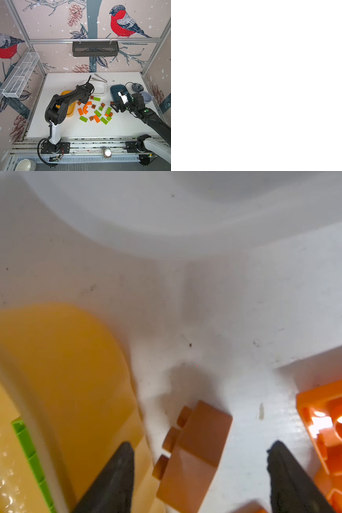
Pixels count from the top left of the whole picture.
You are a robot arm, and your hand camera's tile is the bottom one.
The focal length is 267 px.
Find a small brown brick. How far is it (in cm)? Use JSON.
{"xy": [194, 461], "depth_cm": 11.0}
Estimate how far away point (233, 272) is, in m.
0.119
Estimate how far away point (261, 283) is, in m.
0.116
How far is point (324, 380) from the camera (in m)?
0.117
